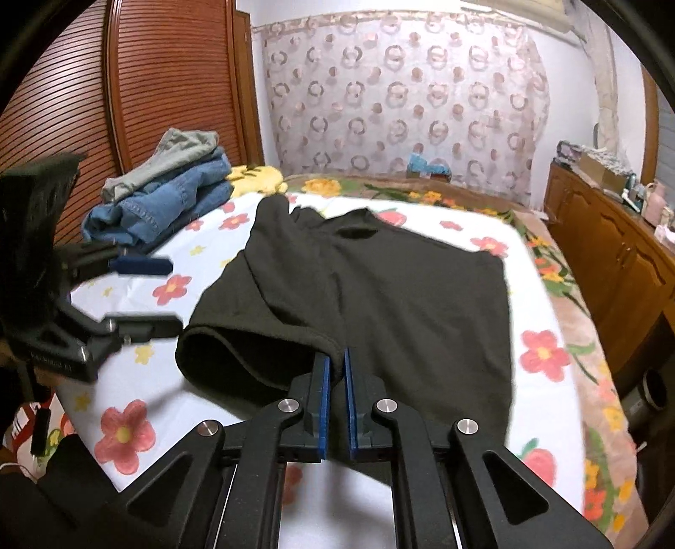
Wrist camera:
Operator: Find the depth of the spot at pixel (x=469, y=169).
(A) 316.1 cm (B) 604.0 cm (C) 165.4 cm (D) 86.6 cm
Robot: (C) 165.4 cm
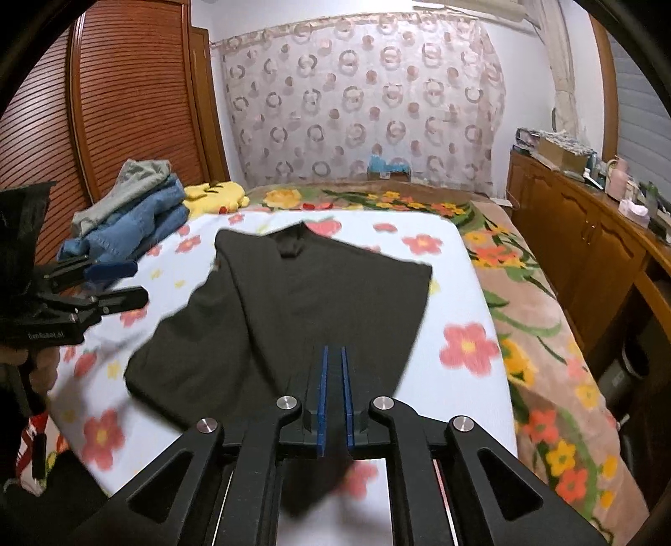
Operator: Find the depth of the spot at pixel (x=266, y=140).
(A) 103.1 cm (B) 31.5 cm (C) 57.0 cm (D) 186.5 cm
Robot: (D) 186.5 cm
